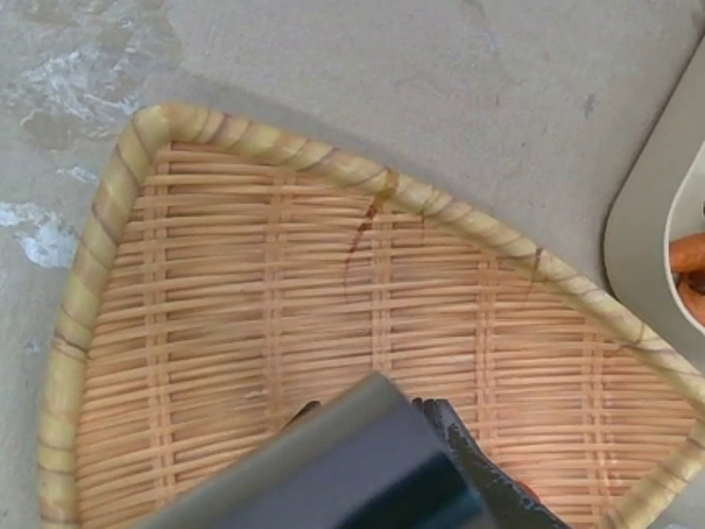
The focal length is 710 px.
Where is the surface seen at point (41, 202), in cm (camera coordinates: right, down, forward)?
(-9.5, -1.9, 22.7)

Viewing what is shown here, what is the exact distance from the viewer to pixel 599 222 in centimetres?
30.0

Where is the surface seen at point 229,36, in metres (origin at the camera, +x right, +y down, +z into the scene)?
(-0.041, -0.077, 0.247)

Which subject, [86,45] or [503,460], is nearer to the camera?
[86,45]

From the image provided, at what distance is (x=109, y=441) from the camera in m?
0.218

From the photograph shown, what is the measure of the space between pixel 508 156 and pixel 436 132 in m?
0.034

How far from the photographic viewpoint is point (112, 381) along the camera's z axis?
8.60 inches

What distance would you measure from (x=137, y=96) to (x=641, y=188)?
19.5 centimetres

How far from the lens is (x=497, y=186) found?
0.283 meters

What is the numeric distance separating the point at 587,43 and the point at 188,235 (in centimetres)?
18.9

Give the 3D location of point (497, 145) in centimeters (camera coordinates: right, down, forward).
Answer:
(5.9, -4.8, 28.3)

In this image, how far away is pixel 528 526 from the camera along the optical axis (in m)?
0.081

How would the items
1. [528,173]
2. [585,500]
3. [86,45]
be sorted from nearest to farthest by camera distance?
1. [86,45]
2. [585,500]
3. [528,173]

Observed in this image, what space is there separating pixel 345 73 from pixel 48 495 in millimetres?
168

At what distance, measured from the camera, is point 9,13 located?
22.5cm

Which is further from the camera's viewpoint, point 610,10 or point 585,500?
point 610,10

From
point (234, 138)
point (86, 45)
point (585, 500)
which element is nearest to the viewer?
point (234, 138)

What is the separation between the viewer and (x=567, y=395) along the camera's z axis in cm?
25.2

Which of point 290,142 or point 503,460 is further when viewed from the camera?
point 503,460

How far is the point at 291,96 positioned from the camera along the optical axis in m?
0.254

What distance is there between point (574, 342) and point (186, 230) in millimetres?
140

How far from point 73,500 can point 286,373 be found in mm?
75

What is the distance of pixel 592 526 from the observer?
0.250m
